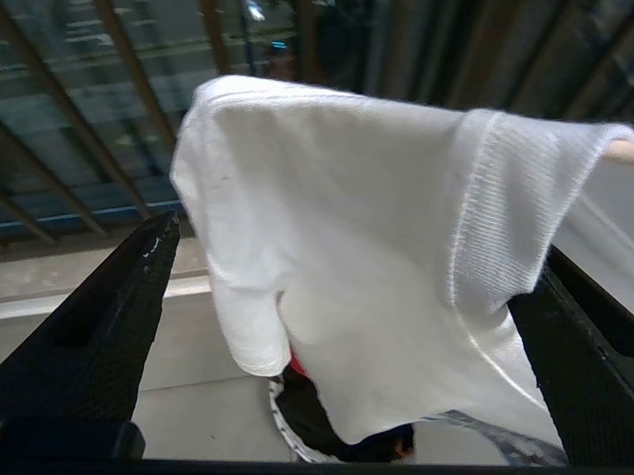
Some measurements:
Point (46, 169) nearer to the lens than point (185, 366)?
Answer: yes
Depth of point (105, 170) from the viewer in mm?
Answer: The picture puts point (105, 170) at a depth of 808 mm.
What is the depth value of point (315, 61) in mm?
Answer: The range from the camera to point (315, 61) is 665 mm.
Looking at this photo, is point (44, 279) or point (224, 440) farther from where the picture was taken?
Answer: Of the two, point (44, 279) and point (224, 440), the farther is point (224, 440).
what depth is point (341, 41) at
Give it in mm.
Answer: The range from the camera to point (341, 41) is 649 mm.
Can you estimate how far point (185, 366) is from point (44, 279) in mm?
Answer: The estimated distance from point (185, 366) to point (44, 279) is 446 mm.
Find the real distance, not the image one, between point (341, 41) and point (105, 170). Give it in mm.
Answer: Taking depth into account, point (341, 41) and point (105, 170) are 498 mm apart.
